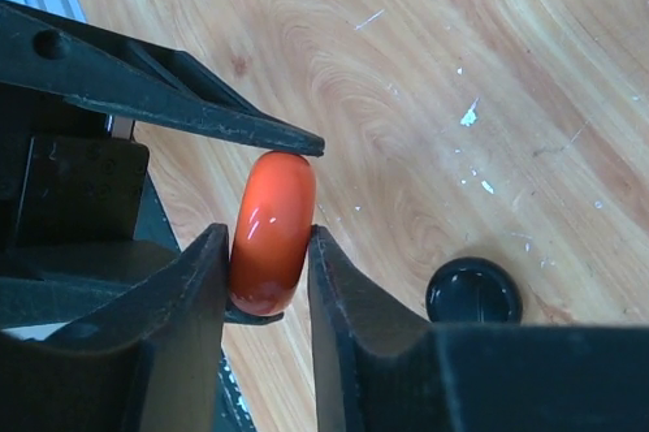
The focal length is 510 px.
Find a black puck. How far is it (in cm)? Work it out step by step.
Location: (471, 289)
Edges: (427, 290), (518, 290)
Apparent size = 518 - 427 = 91 px
Physical size ~ 4.5 cm
Depth = focal length * physical size / apparent size = 510 * 4.5 / 91 = 25.2 cm
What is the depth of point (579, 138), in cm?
26.2
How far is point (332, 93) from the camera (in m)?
0.339
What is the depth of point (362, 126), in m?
0.325
